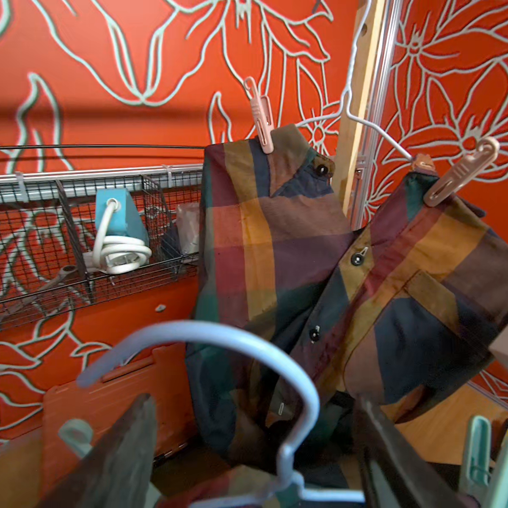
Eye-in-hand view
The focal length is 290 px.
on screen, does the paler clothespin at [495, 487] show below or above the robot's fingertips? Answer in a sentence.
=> In the photo, the paler clothespin at [495, 487] is below the robot's fingertips.
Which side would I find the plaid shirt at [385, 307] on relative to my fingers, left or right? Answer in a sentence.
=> To line up with the plaid shirt at [385, 307], the gripper must shift right.
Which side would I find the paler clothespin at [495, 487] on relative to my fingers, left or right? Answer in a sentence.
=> To line up with the paler clothespin at [495, 487], the gripper must shift right.
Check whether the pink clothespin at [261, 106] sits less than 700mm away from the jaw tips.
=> Yes
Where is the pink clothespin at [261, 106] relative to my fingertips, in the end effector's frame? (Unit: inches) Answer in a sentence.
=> The hand-frame displacement from the fingertips to the pink clothespin at [261, 106] is 0.2in to the right, 2.9in up and 11.3in forward.
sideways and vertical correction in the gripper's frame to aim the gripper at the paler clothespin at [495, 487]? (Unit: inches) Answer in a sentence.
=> In the tool frame, pointing the fingers straight at the paler clothespin at [495, 487] calls for a shift of 4.8in to the right and 3.2in down.
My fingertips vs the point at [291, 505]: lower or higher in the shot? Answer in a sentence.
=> The fingertips are higher in the shot.
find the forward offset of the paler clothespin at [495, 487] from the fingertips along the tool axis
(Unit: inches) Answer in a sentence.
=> For the fingertips to be even with the paler clothespin at [495, 487], the arm must advance 0.6in.
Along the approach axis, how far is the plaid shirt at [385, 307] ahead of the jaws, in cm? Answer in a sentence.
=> The axial distance from the jaws to the plaid shirt at [385, 307] is 15.0cm.
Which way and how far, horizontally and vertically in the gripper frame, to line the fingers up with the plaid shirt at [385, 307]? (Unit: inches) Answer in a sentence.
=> In the end effector's frame, pointing the fingers straight at the plaid shirt at [385, 307] calls for a shift of 4.7in to the right and 3.2in down.
